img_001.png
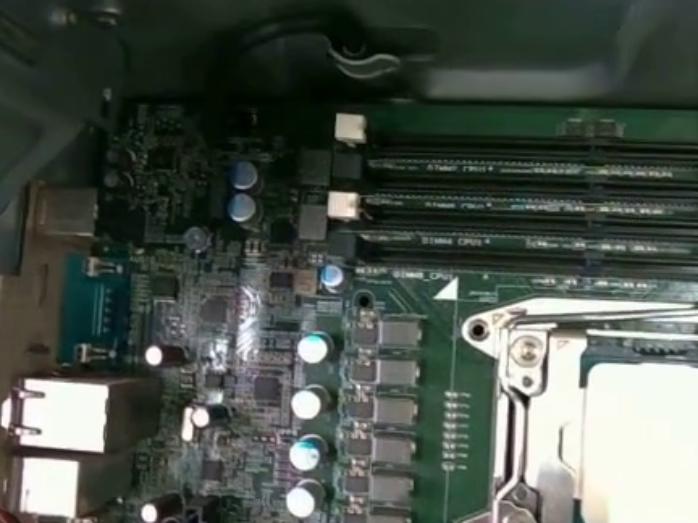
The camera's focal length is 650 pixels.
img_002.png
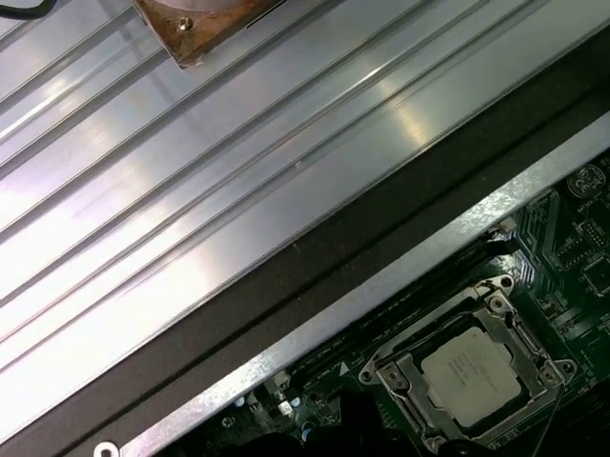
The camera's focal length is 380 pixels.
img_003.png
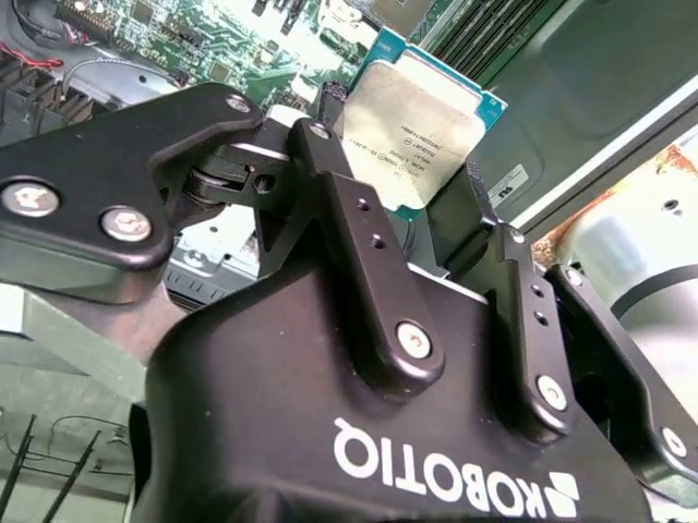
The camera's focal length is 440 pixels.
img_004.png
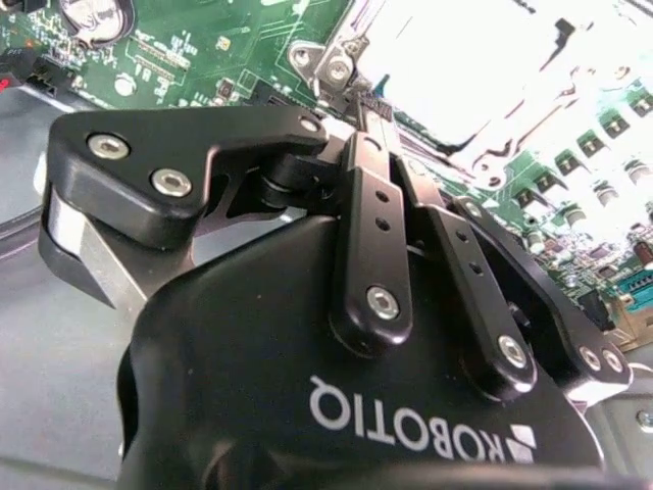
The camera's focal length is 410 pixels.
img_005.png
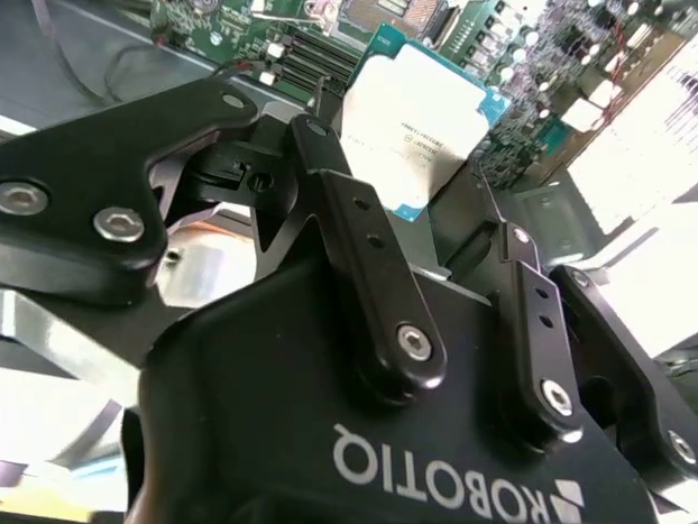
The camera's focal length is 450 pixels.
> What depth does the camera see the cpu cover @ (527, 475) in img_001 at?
Roughly 161 mm
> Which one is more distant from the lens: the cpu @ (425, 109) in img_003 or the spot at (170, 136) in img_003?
The cpu @ (425, 109) in img_003
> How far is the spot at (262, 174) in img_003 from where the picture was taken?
Roughly 99 mm
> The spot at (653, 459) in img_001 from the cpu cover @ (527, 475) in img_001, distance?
Roughly 32 mm
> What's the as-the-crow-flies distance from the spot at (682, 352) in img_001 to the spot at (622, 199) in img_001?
Roughly 43 mm
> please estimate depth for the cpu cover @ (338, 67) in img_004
Roughly 138 mm
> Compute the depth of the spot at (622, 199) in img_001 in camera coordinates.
Roughly 169 mm
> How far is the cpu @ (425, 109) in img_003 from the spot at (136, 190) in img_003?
Roughly 86 mm
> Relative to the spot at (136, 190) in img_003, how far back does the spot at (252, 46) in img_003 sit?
Roughly 235 mm
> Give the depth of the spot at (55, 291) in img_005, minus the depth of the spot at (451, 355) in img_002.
-142 mm
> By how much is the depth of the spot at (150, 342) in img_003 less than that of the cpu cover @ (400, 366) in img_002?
145 mm
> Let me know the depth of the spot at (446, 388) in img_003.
Roughly 66 mm
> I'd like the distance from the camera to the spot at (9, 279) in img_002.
Roughly 254 mm
